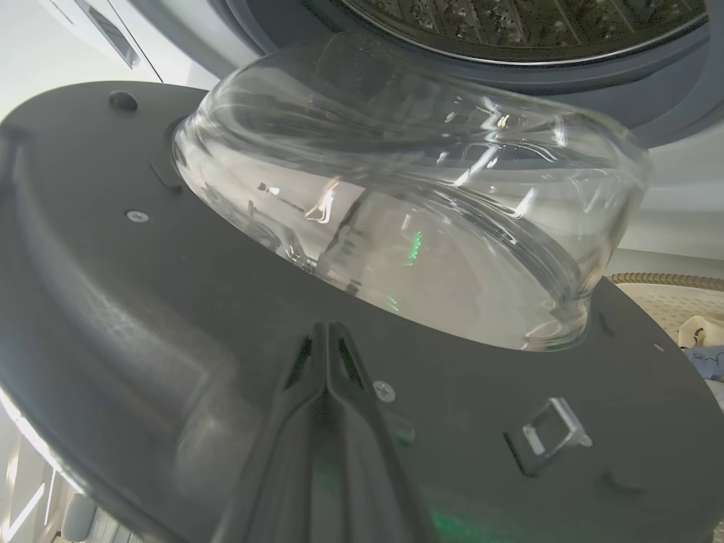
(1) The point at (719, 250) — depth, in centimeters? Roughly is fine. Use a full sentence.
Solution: The depth of the point at (719, 250) is 36 centimeters.
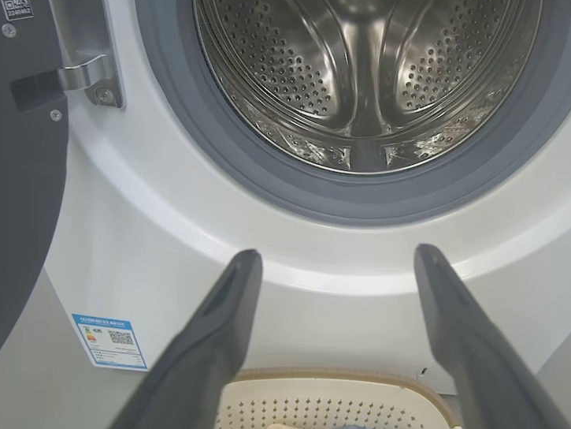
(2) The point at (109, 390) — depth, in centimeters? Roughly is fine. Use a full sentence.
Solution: The depth of the point at (109, 390) is 54 centimeters.
